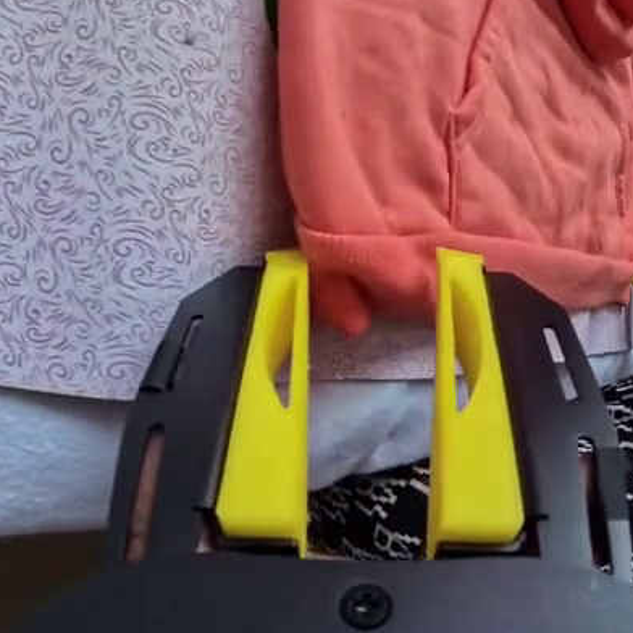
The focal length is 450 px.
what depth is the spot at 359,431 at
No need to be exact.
0.25 m

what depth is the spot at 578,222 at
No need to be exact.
0.36 m

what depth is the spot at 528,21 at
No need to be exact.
0.27 m

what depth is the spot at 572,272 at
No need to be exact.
0.35 m

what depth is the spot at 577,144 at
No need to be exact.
0.33 m

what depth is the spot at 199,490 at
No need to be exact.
0.07 m

